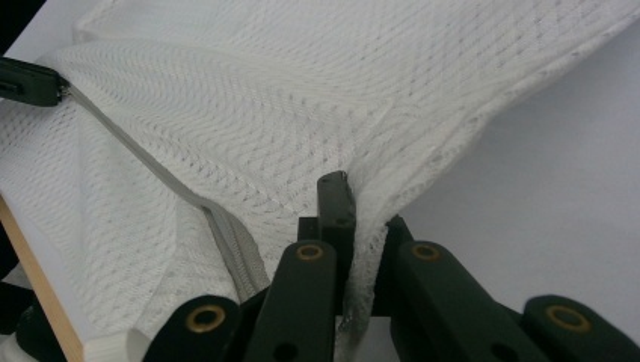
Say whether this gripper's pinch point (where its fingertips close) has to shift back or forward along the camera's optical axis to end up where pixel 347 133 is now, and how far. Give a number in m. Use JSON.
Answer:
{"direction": "forward", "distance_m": 0.032}

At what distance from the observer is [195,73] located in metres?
0.207

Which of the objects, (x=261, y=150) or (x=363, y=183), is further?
(x=261, y=150)

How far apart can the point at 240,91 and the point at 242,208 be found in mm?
71

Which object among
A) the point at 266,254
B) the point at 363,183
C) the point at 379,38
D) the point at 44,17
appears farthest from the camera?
the point at 44,17

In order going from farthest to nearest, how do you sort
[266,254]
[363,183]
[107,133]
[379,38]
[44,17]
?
[44,17], [107,133], [379,38], [266,254], [363,183]

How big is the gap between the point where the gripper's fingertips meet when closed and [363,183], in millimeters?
17

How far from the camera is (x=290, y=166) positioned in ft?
0.506

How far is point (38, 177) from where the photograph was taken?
0.794 ft

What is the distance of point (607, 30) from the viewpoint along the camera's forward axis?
0.329 ft

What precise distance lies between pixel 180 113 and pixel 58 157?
0.385ft

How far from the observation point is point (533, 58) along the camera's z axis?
10.6cm

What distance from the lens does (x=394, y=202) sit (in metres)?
0.087

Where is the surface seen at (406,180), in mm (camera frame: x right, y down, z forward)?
(24, 0, 89)

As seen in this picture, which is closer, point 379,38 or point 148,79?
point 379,38

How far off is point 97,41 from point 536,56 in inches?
12.44

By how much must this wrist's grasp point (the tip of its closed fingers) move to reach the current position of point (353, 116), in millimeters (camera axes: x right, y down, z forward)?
(7, -35, 35)

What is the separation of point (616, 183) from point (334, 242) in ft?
0.329

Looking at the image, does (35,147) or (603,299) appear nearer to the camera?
(603,299)

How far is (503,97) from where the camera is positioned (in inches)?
3.79

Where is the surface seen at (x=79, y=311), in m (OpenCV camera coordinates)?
(-0.132, 0.072, 0.179)

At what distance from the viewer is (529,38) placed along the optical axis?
0.115 meters

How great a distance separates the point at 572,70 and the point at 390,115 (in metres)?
0.061

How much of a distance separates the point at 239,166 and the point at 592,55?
146 mm

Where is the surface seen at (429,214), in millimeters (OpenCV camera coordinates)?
(43, 13, 127)

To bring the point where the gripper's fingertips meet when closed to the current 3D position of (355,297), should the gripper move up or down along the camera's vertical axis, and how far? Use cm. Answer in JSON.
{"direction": "down", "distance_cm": 2.3}

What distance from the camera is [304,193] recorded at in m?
0.140
